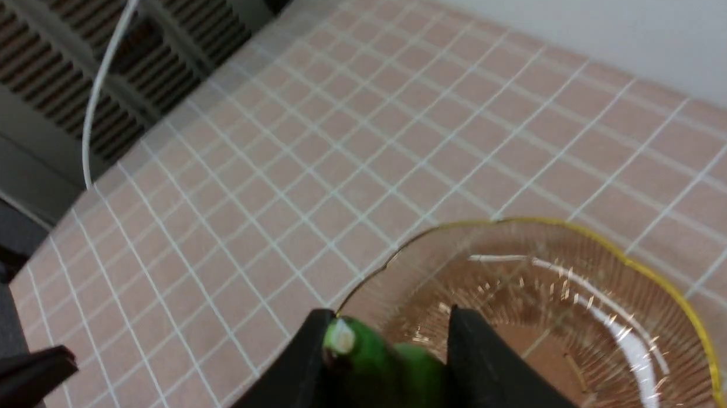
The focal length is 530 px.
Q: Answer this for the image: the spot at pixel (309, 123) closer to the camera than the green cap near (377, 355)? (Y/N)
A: N
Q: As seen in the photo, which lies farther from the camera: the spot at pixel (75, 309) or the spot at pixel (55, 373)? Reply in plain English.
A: The spot at pixel (75, 309) is deeper.
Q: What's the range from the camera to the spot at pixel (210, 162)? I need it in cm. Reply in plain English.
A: Its depth is about 69.5 centimetres.
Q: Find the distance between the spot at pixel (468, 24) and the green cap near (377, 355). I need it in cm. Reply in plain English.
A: Just about 62.1 centimetres.
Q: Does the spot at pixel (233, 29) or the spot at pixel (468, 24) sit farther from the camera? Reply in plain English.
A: My answer is the spot at pixel (233, 29).
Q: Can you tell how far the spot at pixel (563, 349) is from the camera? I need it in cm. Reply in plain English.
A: It's roughly 37.6 centimetres from the lens.
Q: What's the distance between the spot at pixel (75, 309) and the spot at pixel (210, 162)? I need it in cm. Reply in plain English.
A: About 23.2 centimetres.
